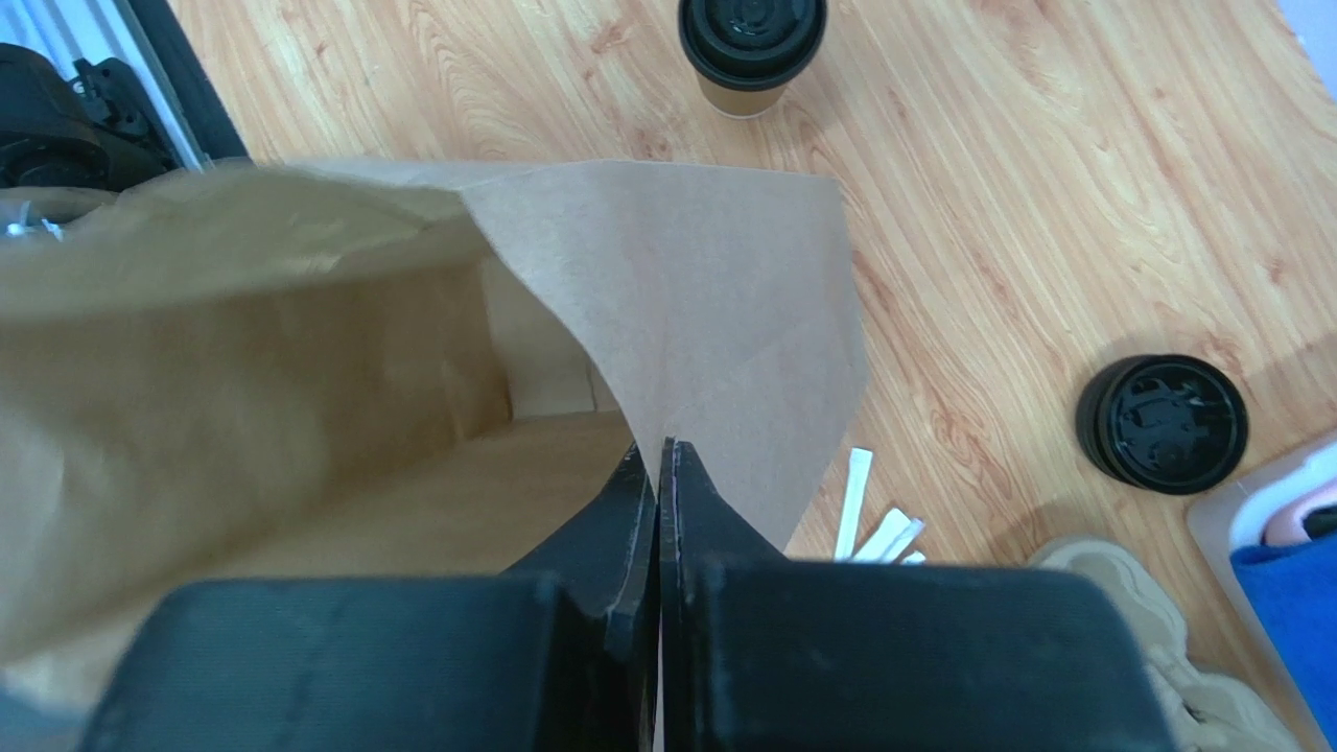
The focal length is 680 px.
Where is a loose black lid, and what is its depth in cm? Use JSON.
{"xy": [1163, 424], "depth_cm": 44.6}
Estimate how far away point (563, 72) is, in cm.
50.2
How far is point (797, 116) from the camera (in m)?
0.492
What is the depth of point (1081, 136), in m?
0.479
